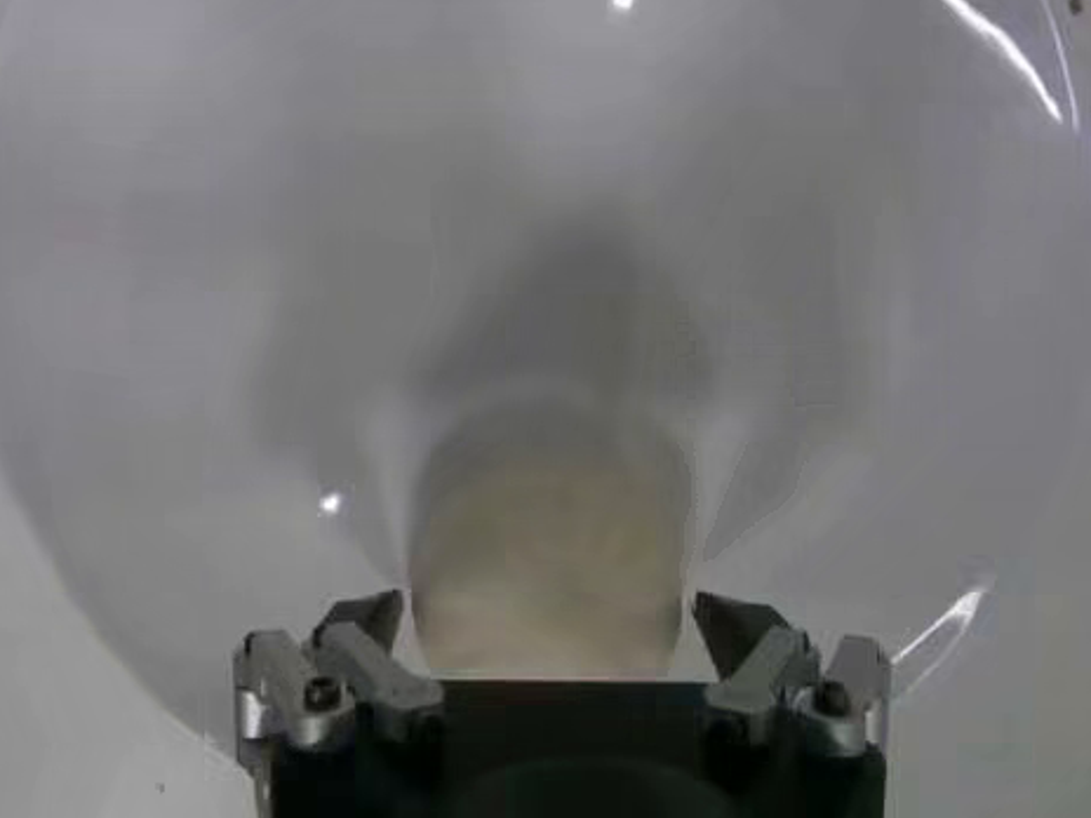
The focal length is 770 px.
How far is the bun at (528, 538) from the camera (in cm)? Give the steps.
Actual size: about 8.8 cm
Endpoints: (412, 538), (692, 538)
Size in the image = 692 - 412 = 280 px
Distance = focal length * actual size / size in the image = 770 * 8.8 / 280 = 24.2 cm
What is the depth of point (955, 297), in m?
0.24
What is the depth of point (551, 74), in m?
0.22
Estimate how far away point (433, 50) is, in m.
0.22
